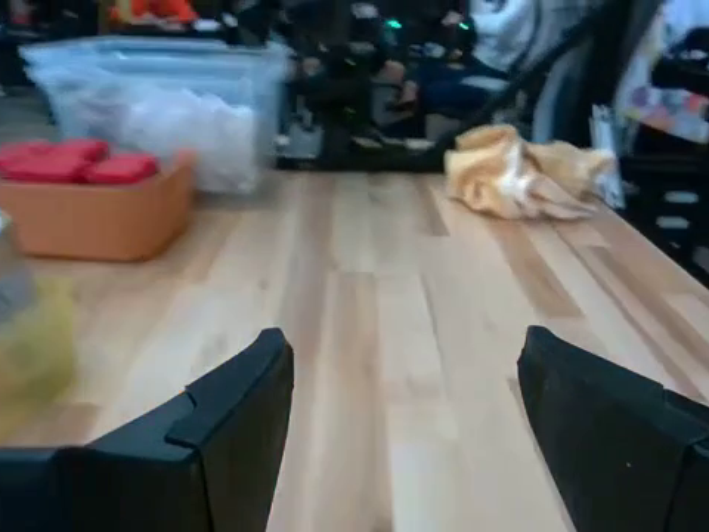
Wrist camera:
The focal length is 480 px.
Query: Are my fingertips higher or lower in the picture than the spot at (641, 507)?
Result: higher
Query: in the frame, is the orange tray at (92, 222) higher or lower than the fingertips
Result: higher
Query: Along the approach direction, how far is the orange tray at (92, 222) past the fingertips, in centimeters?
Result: 32.1
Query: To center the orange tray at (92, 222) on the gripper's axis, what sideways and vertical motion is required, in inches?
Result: 10.0 left, 2.0 down
